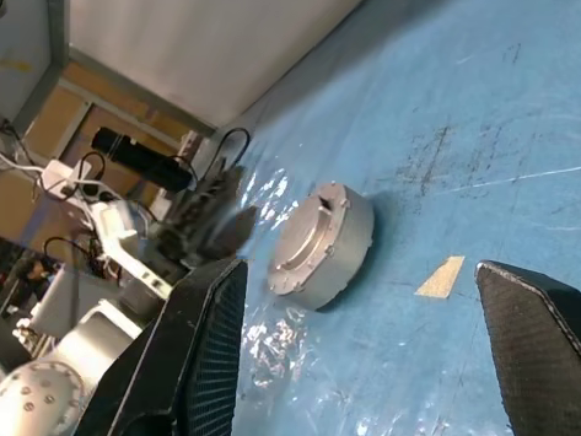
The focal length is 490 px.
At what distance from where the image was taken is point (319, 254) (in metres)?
0.296

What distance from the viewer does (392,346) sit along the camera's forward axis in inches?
10.08

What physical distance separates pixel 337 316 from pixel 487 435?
14.6 centimetres

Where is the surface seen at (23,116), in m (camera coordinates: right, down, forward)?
(-0.500, -0.192, 0.920)

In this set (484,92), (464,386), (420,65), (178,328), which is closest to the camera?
(178,328)

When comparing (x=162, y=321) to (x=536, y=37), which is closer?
(x=162, y=321)

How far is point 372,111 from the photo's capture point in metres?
0.452

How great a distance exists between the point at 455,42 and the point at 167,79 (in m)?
0.791

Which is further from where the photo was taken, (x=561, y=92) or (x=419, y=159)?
(x=419, y=159)

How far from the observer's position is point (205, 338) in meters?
0.072

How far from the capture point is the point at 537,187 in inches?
8.80

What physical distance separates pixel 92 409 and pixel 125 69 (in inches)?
43.36

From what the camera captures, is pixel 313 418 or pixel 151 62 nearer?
pixel 313 418

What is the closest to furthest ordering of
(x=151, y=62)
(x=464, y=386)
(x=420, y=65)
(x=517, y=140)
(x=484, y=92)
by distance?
(x=464, y=386) → (x=517, y=140) → (x=484, y=92) → (x=420, y=65) → (x=151, y=62)

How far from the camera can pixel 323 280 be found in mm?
301

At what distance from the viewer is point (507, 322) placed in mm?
90

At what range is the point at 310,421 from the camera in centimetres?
28.7

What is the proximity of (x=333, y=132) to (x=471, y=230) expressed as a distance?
28.9 cm

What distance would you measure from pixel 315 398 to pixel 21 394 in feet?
0.580

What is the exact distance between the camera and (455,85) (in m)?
0.341

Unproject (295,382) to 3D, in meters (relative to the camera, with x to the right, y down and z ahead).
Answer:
(0.004, 0.111, 0.324)

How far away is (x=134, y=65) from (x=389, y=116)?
782 mm

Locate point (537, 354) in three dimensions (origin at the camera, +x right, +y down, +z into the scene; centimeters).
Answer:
(4.0, 2.2, 7.7)
